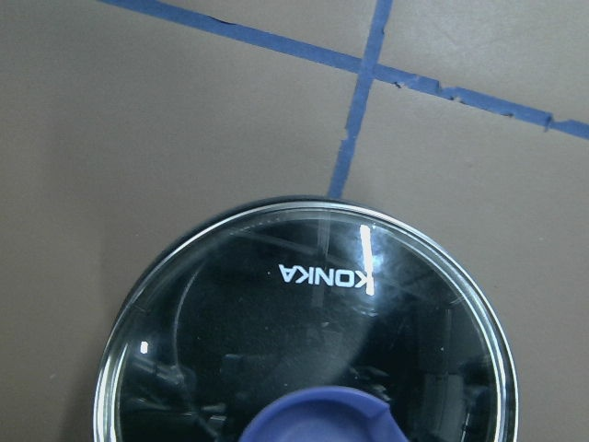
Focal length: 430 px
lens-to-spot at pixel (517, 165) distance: 27.5 centimeters
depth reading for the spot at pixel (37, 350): 25.8 centimeters
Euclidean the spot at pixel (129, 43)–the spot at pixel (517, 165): 25.4 centimeters
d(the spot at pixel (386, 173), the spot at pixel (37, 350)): 24.0 centimeters
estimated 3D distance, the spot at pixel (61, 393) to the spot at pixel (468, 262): 26.6 centimeters
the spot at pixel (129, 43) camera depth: 25.9 centimeters
